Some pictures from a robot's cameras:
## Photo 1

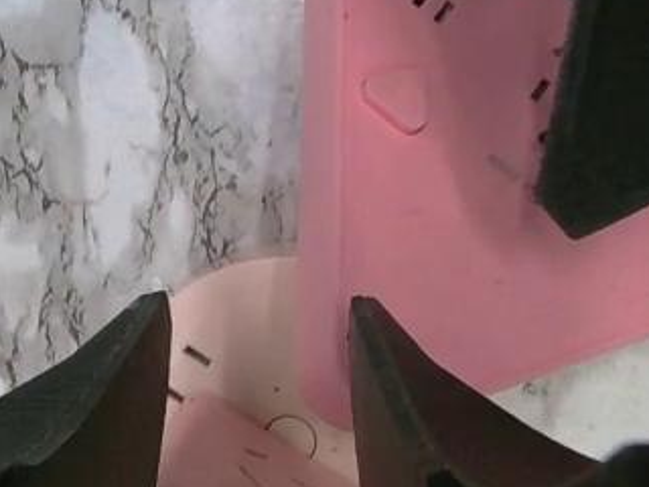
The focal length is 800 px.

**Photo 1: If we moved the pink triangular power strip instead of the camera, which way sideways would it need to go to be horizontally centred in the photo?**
left

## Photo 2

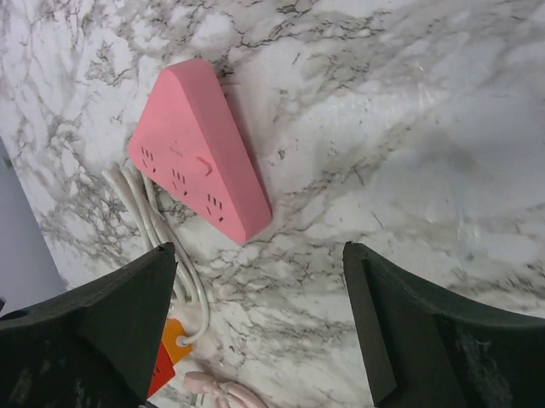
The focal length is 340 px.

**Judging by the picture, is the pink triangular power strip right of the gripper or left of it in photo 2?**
left

